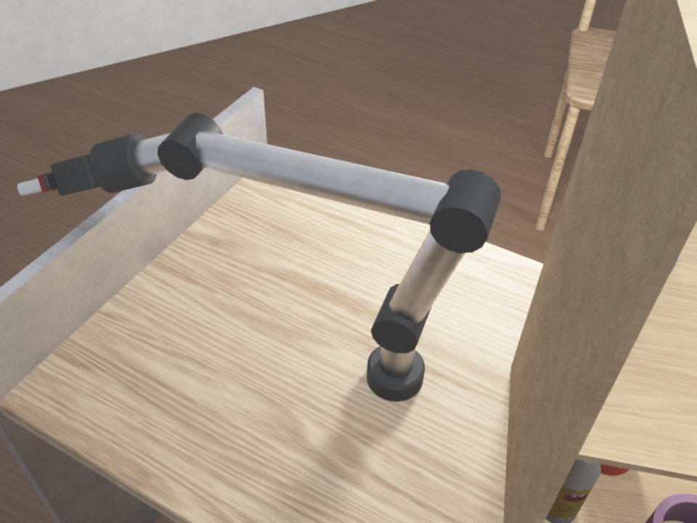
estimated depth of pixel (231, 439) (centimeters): 88
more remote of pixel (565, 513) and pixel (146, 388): pixel (146, 388)
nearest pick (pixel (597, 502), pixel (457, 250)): pixel (457, 250)
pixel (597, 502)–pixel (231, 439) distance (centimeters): 45
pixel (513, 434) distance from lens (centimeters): 85
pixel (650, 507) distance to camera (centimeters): 82
